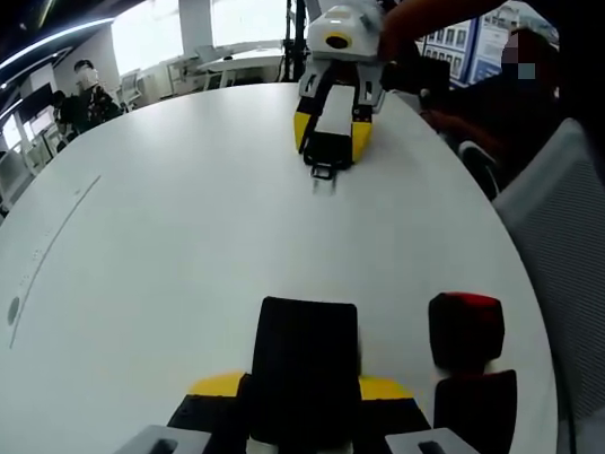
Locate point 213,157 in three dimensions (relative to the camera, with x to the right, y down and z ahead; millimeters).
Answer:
(-110, -90, 278)

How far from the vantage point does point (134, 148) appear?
1.098 feet

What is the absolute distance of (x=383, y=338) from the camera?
133mm

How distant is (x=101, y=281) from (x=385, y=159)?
0.335m

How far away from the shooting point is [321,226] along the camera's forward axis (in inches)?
7.74

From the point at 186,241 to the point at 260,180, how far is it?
97mm

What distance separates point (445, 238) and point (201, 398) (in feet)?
0.717

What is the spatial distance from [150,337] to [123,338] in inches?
1.03

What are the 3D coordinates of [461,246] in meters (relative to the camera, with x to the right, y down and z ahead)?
(0.148, 0.013, 0.187)

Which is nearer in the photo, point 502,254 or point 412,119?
point 502,254

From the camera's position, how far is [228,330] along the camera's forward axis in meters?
0.135

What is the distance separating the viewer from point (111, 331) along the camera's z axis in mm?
125

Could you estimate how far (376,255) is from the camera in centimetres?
17.7

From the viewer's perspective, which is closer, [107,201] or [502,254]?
[502,254]

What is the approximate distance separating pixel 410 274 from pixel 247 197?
0.158 metres

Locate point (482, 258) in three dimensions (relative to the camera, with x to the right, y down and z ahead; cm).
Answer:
(17.1, 2.2, 17.9)

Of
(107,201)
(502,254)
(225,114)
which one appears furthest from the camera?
(225,114)

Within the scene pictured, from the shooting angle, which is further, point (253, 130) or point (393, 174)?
point (253, 130)

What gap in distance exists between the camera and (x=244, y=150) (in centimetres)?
28.7

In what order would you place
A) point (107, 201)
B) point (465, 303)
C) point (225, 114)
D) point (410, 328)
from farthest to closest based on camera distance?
point (225, 114) > point (107, 201) > point (410, 328) > point (465, 303)

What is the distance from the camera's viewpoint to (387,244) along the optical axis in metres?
0.185

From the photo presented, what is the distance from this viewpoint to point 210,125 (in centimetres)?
35.9

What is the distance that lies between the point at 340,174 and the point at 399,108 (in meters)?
0.336
